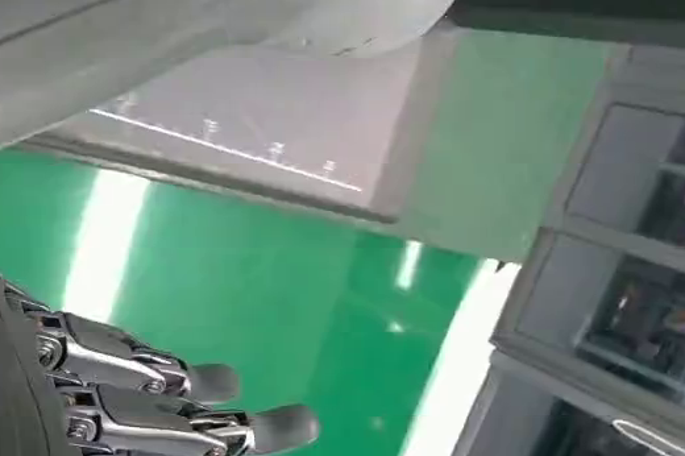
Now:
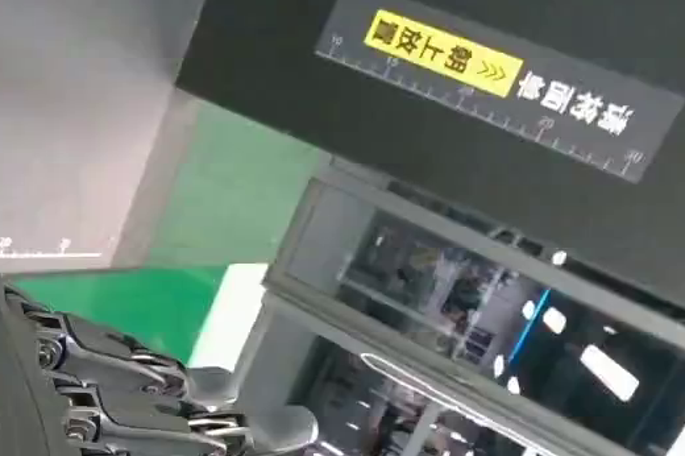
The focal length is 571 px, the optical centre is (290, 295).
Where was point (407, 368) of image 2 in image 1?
[678, 441]
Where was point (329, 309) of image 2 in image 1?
[571, 369]
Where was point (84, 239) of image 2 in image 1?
[347, 168]
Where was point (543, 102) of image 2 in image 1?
out of view
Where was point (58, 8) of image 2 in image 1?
out of view
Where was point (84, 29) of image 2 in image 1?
out of view
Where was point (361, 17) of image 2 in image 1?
out of view
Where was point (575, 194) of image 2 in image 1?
out of view
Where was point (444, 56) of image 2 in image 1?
out of view
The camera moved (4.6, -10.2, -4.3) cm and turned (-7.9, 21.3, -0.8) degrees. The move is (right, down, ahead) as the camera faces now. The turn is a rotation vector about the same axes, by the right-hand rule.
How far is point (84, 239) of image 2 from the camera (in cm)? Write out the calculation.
Match in image 1: (347, 168)
Lens distortion: small
Without the rotation = (347, 168) rotated by (7.9, -21.3, 0.8) degrees = (131, 75)
Parallax in y = 75 - 239 = -164 px
Pixels from centre = 75 - 295 = -220 px
Depth = (focal length × move down - pixels from centre × move ahead) / parallax = (571 × (-10.2) - (-220) × (-4.3)) / (-164) = (-5824.2 - 946) / (-164) = -6770.2 / (-164) = 41.3 cm
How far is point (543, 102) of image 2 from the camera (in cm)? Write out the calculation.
Match in image 1: out of view, so can't triangulate
Estimated depth ≈ 34.2 cm
